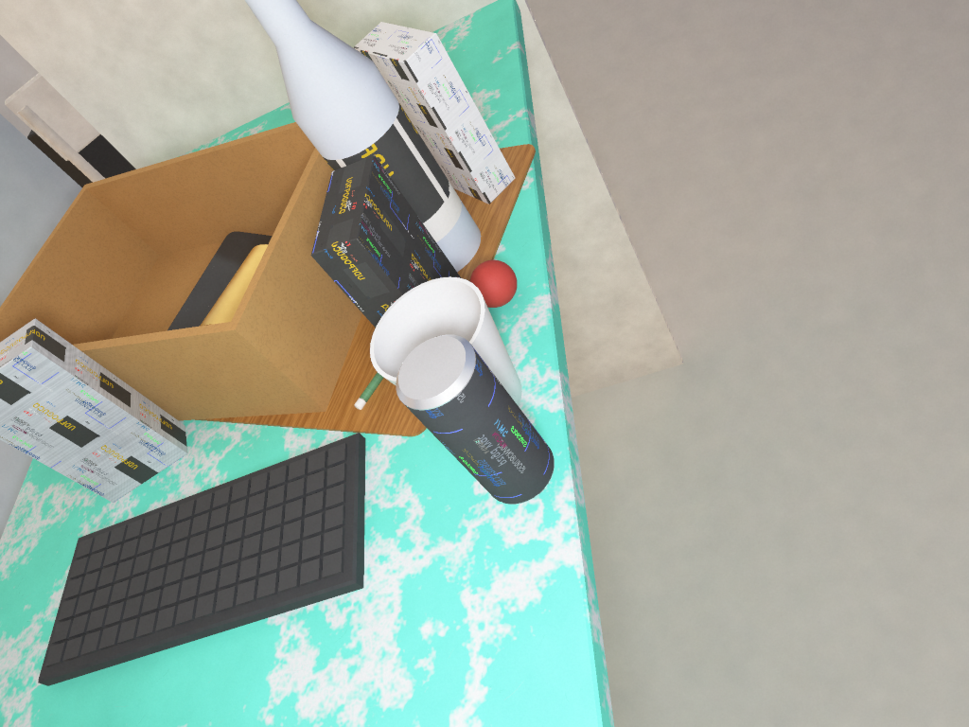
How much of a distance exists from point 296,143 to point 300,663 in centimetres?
48.5

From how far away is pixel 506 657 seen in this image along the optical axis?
1.540 ft

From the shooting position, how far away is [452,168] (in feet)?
2.396

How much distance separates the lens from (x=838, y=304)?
148.9 cm

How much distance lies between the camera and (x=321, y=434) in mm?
658

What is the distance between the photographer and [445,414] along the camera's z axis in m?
0.440

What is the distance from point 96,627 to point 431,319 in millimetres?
370

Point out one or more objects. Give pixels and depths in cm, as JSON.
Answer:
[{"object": "can", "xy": [475, 418], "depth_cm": 45.1}]

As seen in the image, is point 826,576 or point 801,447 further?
point 801,447

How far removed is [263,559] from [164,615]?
93 millimetres

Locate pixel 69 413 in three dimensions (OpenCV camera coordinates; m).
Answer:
(-0.352, 0.042, 0.649)

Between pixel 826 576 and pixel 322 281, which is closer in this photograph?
pixel 322 281

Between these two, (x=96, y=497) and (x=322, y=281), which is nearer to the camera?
(x=322, y=281)

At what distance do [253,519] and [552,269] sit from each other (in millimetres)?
327

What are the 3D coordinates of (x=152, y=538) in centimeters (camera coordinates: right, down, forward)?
(-28.2, 14.8, 65.0)

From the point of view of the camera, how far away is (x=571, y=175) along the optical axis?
1195 mm

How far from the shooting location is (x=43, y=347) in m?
0.612

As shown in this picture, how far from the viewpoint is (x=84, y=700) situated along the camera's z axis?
60.1cm
